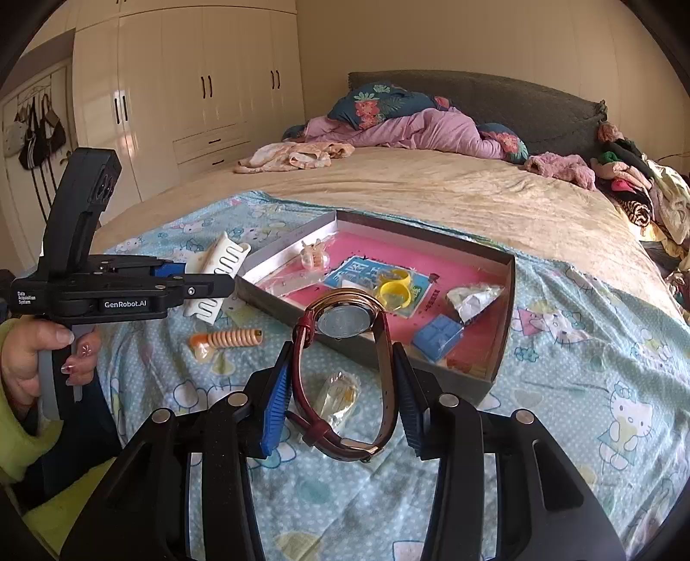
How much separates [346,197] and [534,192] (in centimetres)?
65.5

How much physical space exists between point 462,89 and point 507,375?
2.08m

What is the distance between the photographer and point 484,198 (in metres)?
0.59

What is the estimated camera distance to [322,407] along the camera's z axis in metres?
0.18

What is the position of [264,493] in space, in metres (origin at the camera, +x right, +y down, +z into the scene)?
(-0.057, 0.152, 0.140)

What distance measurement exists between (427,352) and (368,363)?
0.171 feet

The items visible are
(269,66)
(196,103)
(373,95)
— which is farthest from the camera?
(269,66)

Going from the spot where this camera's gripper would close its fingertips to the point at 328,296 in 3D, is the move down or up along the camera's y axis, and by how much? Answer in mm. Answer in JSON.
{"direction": "up", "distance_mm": 30}

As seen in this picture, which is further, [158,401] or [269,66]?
[269,66]

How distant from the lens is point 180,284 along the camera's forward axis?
0.496 feet

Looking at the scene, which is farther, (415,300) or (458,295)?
(415,300)

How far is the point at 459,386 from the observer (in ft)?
0.58

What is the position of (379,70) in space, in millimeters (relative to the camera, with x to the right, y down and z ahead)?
(337, -1944, 1830)

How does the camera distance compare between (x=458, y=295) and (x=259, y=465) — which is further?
(x=458, y=295)

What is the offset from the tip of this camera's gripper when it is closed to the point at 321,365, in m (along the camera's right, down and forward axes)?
(-0.021, 0.038, 0.104)

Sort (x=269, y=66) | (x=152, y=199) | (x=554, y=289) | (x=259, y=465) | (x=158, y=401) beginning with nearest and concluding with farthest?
(x=259, y=465), (x=158, y=401), (x=554, y=289), (x=152, y=199), (x=269, y=66)

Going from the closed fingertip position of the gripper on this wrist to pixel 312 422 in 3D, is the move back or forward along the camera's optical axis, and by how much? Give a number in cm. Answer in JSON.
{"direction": "back", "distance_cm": 3.8}

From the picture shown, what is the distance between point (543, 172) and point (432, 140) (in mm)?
623

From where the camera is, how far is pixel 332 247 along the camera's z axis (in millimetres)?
412

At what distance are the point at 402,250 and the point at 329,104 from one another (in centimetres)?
269.1

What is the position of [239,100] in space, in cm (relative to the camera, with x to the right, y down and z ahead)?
(-96.8, -170.5, 189.9)

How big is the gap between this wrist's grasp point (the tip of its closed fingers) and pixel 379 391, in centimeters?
10.1

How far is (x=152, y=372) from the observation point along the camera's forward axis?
0.735 feet

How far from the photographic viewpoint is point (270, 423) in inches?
2.85

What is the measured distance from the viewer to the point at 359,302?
122mm

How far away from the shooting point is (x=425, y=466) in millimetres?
153

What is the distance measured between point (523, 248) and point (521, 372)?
28.7 centimetres
